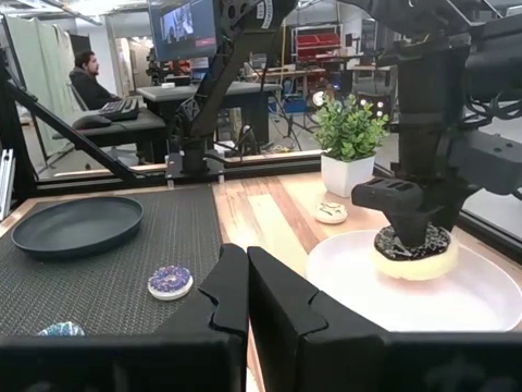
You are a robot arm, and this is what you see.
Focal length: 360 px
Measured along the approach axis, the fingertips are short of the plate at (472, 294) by 7.6 inches.
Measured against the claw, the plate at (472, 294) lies right.
